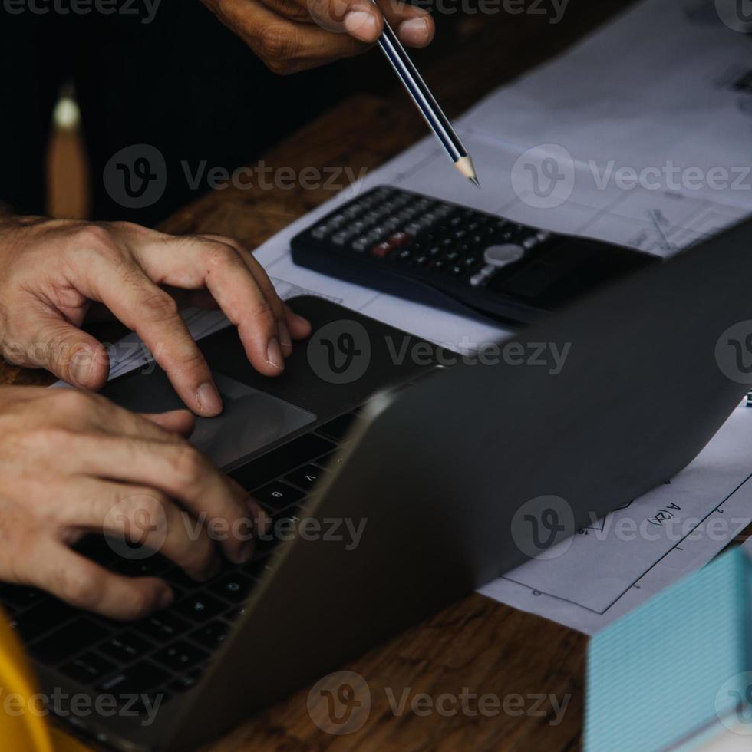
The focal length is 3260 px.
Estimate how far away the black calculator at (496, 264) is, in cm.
171.2
